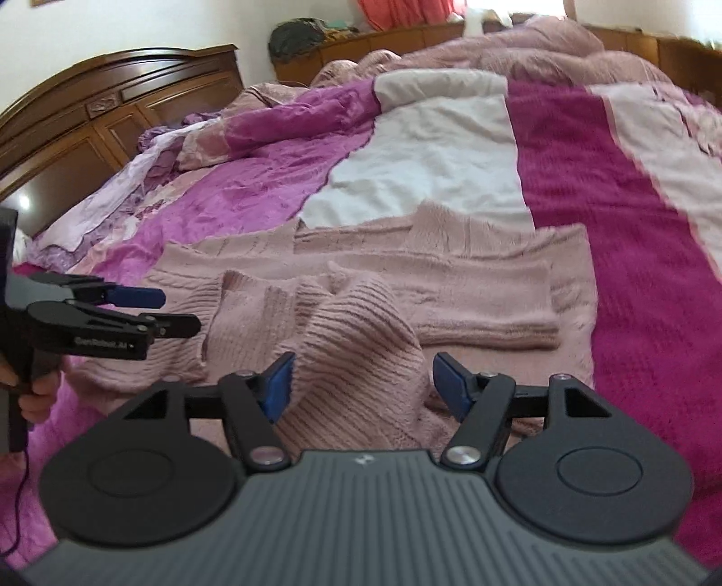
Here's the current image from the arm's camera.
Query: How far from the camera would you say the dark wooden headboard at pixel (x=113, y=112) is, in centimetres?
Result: 103.5 cm
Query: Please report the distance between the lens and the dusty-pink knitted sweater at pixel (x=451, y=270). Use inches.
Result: 10.1 in
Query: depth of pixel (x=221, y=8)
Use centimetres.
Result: 158.1 cm
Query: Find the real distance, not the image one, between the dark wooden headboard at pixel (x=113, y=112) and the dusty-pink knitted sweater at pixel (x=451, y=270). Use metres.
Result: 1.592 m
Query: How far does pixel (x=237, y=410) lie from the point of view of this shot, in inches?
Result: 2.8 in
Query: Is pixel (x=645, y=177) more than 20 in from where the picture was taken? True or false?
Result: False
